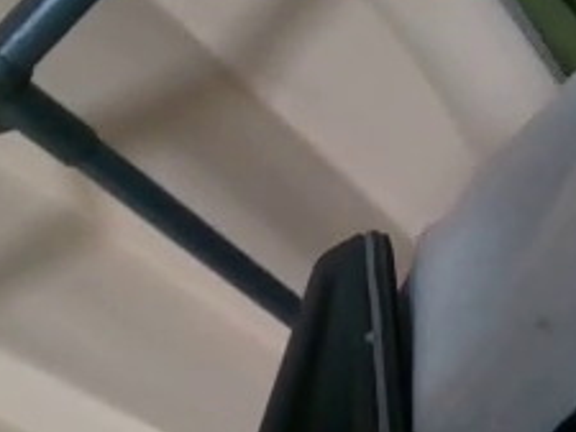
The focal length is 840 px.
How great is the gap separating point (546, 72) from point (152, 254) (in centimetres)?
34.3

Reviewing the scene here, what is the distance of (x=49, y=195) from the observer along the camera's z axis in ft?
2.175

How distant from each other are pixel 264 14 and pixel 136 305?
0.261 meters

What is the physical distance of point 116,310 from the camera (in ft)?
2.301

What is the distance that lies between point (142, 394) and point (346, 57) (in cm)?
32.5

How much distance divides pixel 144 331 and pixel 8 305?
121 millimetres

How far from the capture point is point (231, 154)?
0.644 m

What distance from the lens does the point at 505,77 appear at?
58.3cm

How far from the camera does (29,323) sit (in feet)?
2.136

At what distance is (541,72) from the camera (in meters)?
0.594

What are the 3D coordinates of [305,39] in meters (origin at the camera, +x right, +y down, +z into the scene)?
(0.013, -0.129, 0.638)

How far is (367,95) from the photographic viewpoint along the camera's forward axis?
67.4cm

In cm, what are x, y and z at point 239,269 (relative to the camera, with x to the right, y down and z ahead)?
(-2.7, 3.0, 47.1)

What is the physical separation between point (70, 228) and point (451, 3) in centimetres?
33.5

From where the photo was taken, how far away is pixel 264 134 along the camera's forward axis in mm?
672

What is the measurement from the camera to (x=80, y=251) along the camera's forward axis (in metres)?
0.682

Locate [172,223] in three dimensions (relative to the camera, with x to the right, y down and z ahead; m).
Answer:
(-0.059, 0.004, 0.441)
